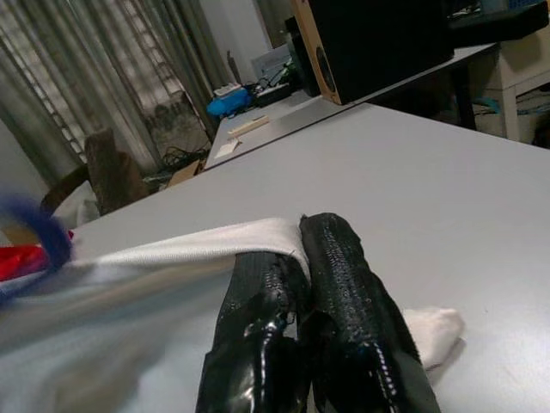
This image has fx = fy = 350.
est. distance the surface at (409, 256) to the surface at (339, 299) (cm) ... 23.5
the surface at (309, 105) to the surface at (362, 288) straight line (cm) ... 99.9
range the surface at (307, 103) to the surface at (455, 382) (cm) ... 96.9
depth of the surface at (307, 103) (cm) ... 105.8
